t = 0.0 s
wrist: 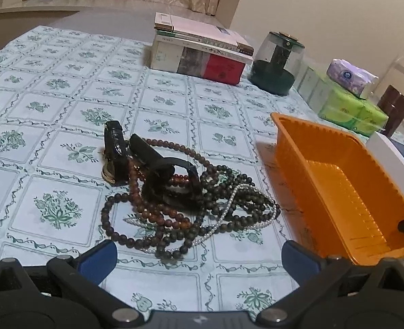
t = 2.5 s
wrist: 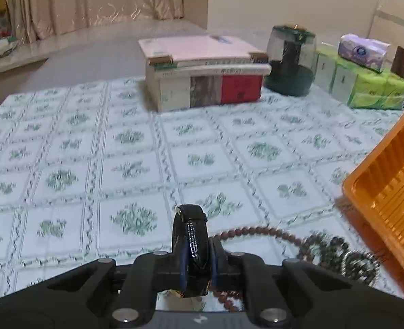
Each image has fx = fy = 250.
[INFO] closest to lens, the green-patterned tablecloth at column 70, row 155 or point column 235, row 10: The green-patterned tablecloth at column 70, row 155
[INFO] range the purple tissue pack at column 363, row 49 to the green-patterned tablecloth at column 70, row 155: 706mm
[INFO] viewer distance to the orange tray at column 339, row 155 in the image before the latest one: 423mm
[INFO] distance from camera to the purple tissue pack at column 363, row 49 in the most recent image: 518mm
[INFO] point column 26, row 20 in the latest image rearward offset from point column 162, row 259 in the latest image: 1205mm
